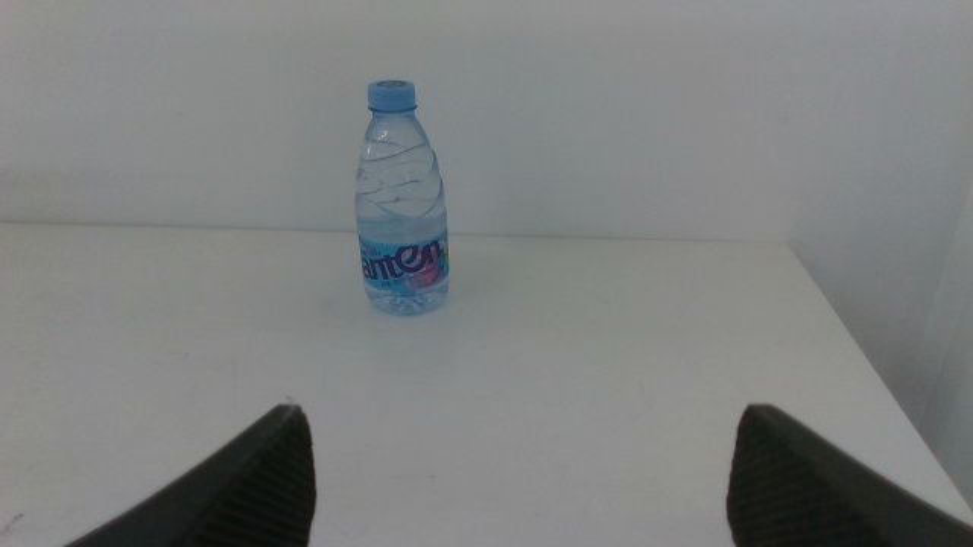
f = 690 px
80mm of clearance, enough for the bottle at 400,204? yes
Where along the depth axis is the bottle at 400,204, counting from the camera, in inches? Maybe 18.9in.
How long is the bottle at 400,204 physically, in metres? It's 0.169m long.
